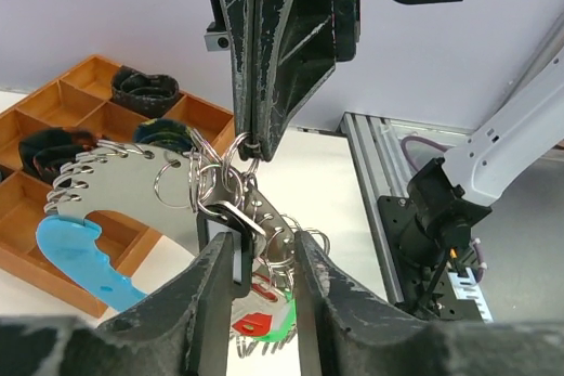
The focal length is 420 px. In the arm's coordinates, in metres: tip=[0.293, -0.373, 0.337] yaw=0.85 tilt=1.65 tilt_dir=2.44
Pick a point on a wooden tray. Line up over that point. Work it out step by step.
Wooden tray: pixel (8, 249)
Spot straight below the gripper: (259, 248)
Error right in the image ≈ -0.218 m
Error up in the image ≈ 0.156 m
Image right, in the arm's axes = (cos(yaw), sin(yaw)) = (cos(0.85), sin(0.85)) = (0.660, 0.751)
Image up, in the arm's axes = (-sin(yaw), cos(yaw)) = (-0.751, 0.660)
Move = error right × image right + error up × image up = -0.218 × (0.660, 0.751) + 0.156 × (-0.751, 0.660) = (-0.261, -0.061) m
Goal = tip + move = (0.293, -0.373) + (-0.261, -0.061) = (0.032, -0.434) m
Distance to move = √((-0.261)² + (-0.061)²) = 0.268 m
Lined up before the move (within 0.02 m)? 0.268 ≥ 0.02, so no
